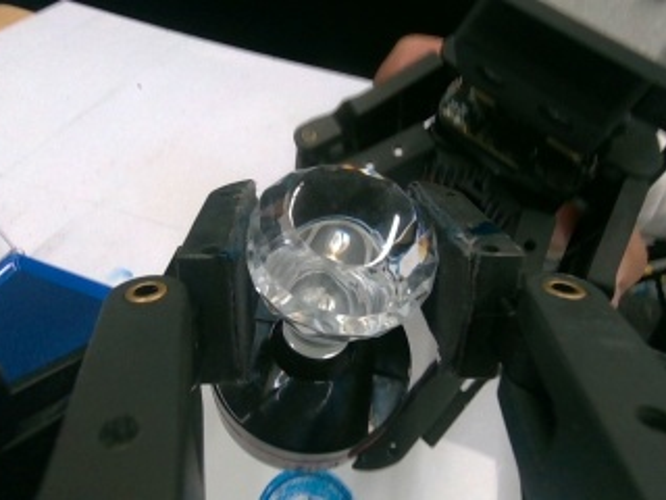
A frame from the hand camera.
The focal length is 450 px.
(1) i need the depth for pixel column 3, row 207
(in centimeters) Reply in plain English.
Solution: In this image, the depth of pixel column 3, row 207 is roughly 27.0 centimeters.
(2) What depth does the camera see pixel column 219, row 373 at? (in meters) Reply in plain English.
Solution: Pixel column 219, row 373 is at a depth of 0.084 meters.
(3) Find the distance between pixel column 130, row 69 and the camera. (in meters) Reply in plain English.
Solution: The distance between the lens and pixel column 130, row 69 is 0.415 meters.
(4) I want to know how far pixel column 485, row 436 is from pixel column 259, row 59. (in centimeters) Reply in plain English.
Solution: The segment joining pixel column 485, row 436 and pixel column 259, row 59 has a length of 41.9 centimeters.
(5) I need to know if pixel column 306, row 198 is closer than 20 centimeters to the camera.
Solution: Yes
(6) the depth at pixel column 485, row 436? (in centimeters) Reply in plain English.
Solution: The camera sees pixel column 485, row 436 at a depth of 22.8 centimeters.
